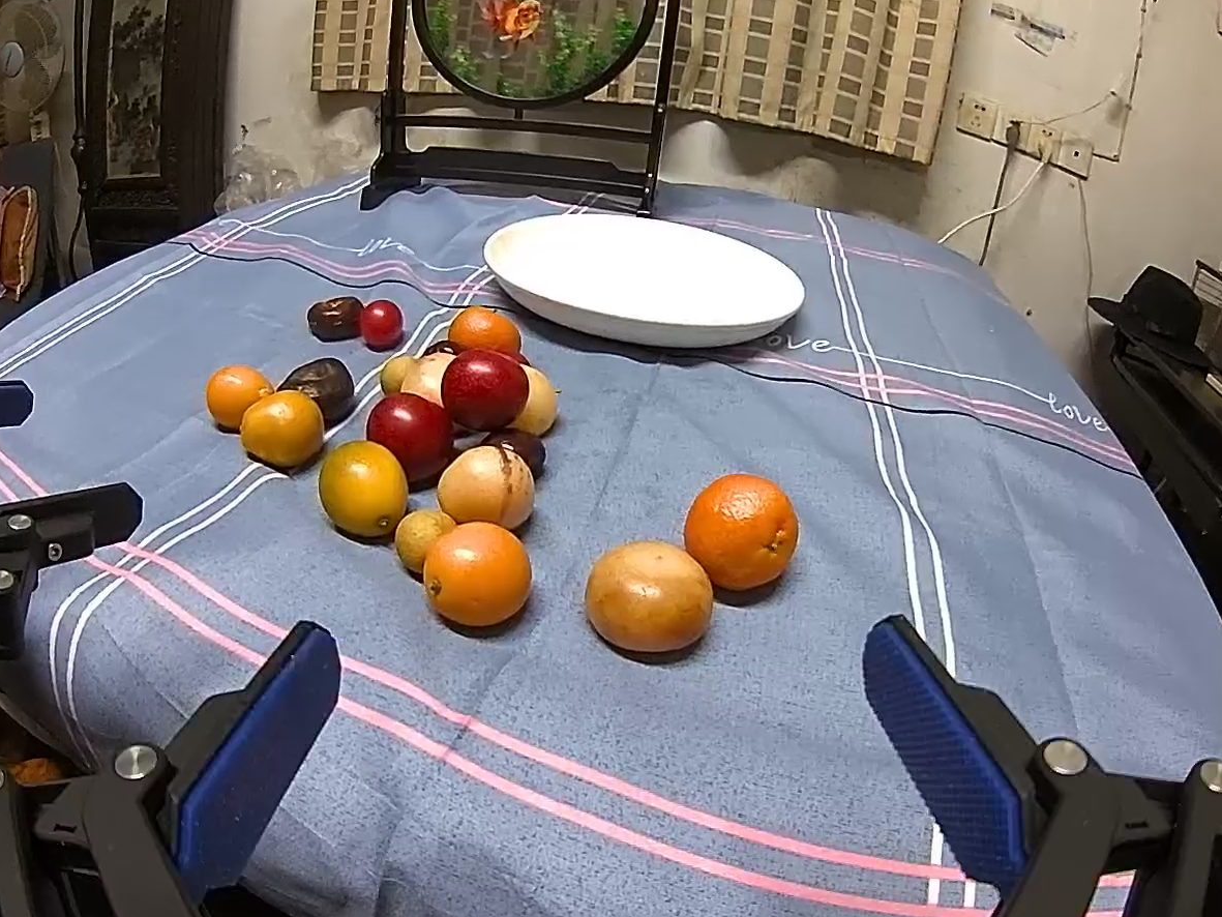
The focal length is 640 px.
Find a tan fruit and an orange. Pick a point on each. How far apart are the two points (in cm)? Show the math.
Tan fruit: pixel (648, 596), depth ~ 21.3 cm
Orange: pixel (740, 531), depth ~ 23.4 cm
Difference across the image ~ 4.1 cm
Depth difference = 23.4 - 21.3 = 2.1 cm
Total distance = sqrt(difference across the image**2 + depth difference**2) = sqrt(4.1**2 + 2.1**2) = 4.6 cm
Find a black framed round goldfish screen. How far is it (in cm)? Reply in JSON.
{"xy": [533, 10], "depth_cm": 62.8}
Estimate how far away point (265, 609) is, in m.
0.202
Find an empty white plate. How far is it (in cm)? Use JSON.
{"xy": [643, 279], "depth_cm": 53.4}
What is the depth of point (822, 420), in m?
0.370
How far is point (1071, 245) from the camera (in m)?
1.114
